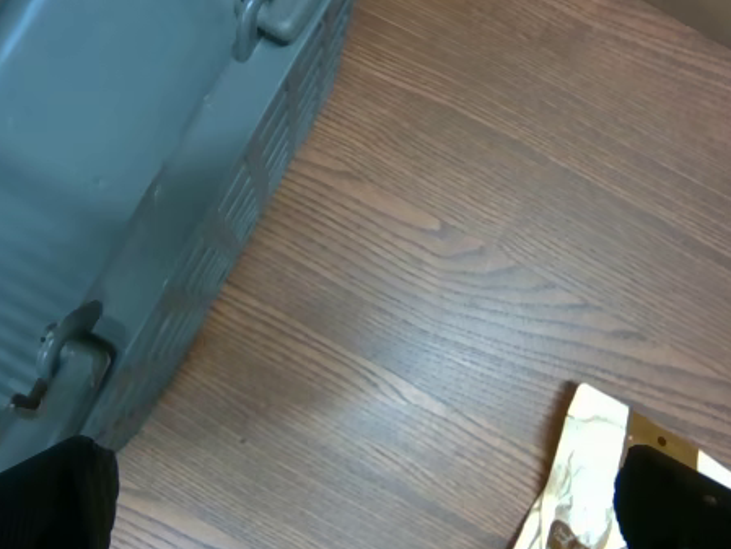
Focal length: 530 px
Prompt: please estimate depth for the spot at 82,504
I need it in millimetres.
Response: The spot at 82,504 sits about 88 mm away.

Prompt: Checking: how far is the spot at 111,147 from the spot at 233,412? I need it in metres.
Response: Looks like 0.220 m.

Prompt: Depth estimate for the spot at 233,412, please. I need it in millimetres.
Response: 395 mm, roughly.

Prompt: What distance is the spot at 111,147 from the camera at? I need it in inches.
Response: 15.6 in or so.

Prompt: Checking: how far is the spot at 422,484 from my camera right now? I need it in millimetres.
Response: It's 399 mm away.

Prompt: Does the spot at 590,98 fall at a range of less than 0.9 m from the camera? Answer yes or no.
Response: yes

